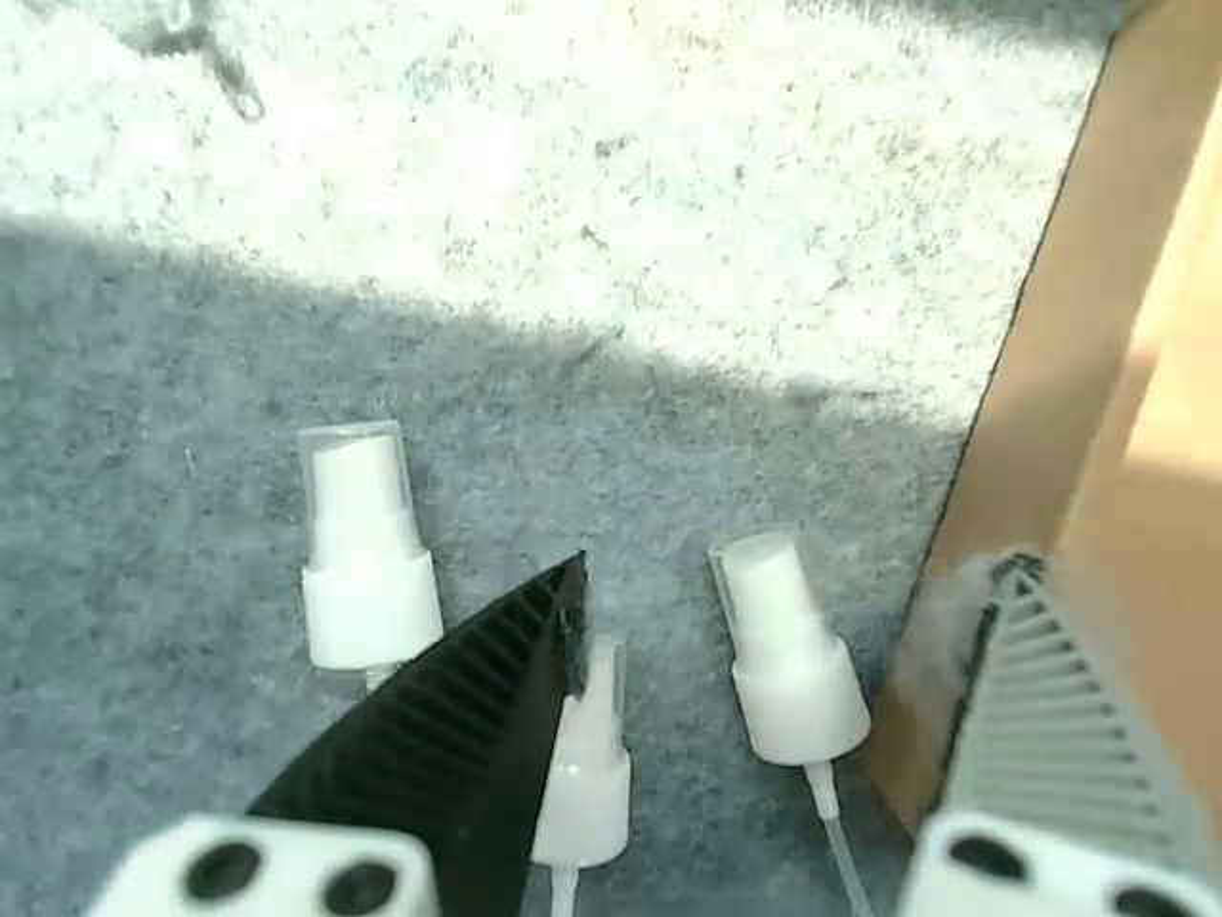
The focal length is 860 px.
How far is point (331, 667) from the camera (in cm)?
14.3
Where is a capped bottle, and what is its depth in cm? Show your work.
Position in the image: (365, 554)
Endpoints: (310, 554), (420, 543)
Size in pixels = √((420 - 310)² + (554 - 543)²) = 111 px
Physical size ≈ 1.8 cm
Distance = focal length · physical size / size in pixels = 860 · 1.8 / 111 = 13.9 cm
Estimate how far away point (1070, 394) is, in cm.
13.6
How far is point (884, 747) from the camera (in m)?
0.163
